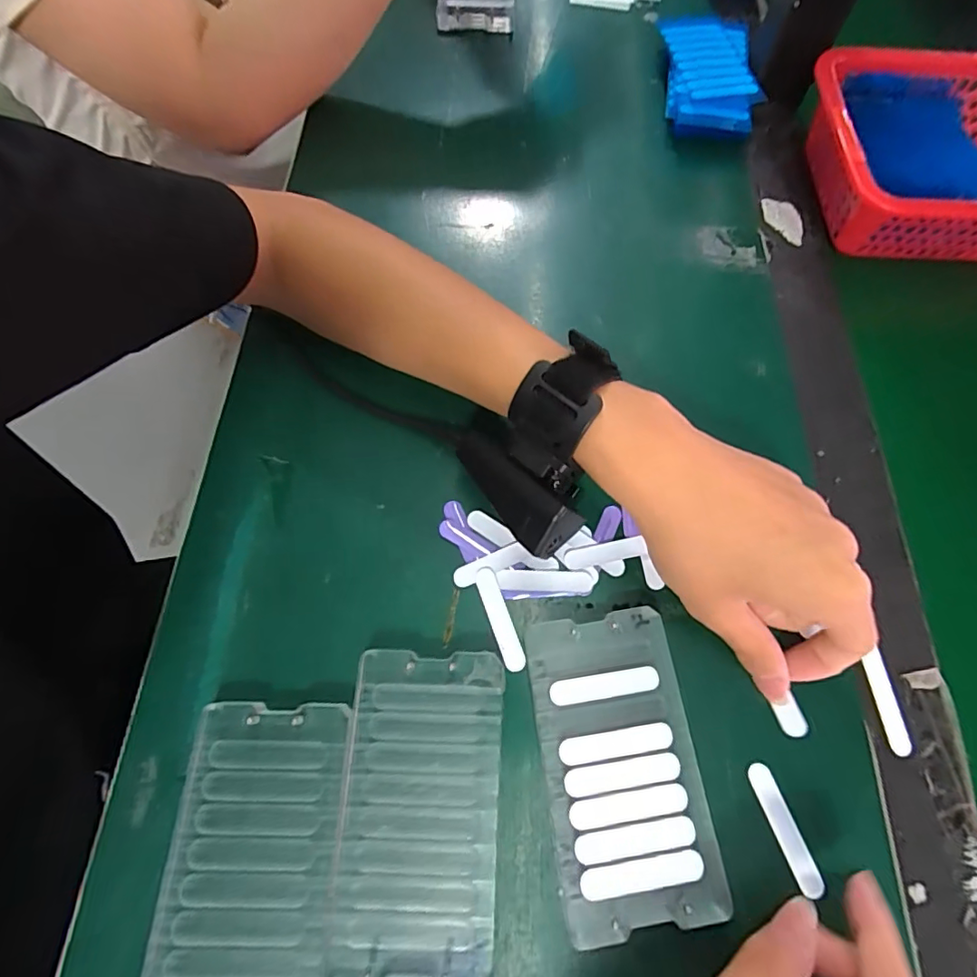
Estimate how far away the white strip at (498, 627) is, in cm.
26.9
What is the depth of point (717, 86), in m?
0.41
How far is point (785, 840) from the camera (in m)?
0.23
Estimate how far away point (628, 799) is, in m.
0.23
